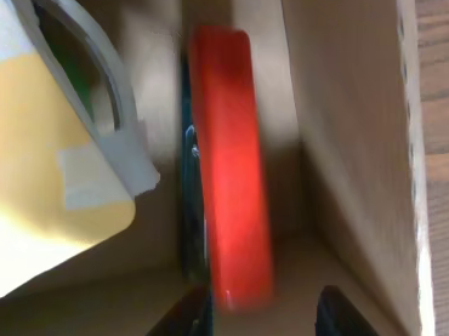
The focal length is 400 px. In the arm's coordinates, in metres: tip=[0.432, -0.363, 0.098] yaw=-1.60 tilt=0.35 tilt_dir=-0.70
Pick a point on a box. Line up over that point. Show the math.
Box: pixel (317, 1)
Spot straight below the gripper: (214, 199)
Gap right in the image ≈ 0.033 m
Gap up in the image ≈ 0.083 m
Image right, in the arm's axes = (cos(yaw), sin(yaw)) = (cos(-1.60), sin(-1.60)) = (-0.029, -1.000)
Image up, in the arm's axes = (-sin(yaw), cos(yaw)) = (1.000, -0.029)
Move = gap right × image right + gap up × image up = 0.033 × (-0.029, -1.000) + 0.083 × (1.000, -0.029) = (0.082, -0.035) m
Target = tip + move = (0.432, -0.363) + (0.082, -0.035) = (0.514, -0.398) m
Length of the move = √(0.082² + (-0.035)²) = 0.089 m
Lined up before moving (within 0.02 m)? 0.089 ≥ 0.02, so no
